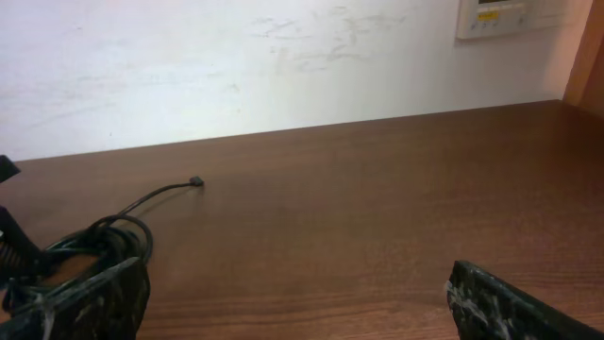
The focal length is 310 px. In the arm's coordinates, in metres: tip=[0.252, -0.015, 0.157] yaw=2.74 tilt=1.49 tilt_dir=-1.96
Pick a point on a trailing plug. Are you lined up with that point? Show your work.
Trailing plug: pixel (196, 180)
Where the gripper would land if lowered vertically: below the picture
Gap right in the picture ≈ -0.177 m
Gap up in the picture ≈ 0.334 m
Picture right, in the arm's axes = (cos(yaw), sin(yaw)) = (cos(2.74), sin(2.74)) = (-0.920, 0.391)
Picture up, in the arm's axes = (-sin(yaw), cos(yaw)) = (-0.391, -0.920)
Move = gap right × picture right + gap up × picture up = -0.177 × (-0.920, 0.391) + 0.334 × (-0.391, -0.920) = (0.032, -0.376) m
Target = tip + move = (0.252, -0.015) + (0.032, -0.376) = (0.284, -0.391) m
Distance to move = √(0.032² + (-0.376)²) = 0.377 m
Lined up (within 0.02 m)? 0.377 ≥ 0.02, so no
